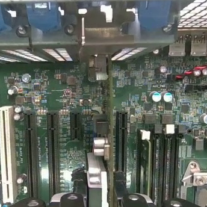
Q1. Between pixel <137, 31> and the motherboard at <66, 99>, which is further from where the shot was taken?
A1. motherboard at <66, 99>

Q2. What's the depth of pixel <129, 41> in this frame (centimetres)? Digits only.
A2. 10.3

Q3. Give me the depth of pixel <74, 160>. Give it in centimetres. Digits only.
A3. 21.6

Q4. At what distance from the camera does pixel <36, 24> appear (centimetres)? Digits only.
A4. 8.9

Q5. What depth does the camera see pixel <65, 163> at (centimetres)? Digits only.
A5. 21.5

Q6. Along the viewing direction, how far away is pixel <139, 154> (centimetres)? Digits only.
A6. 21.8

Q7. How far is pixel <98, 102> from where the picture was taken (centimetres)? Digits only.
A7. 21.2

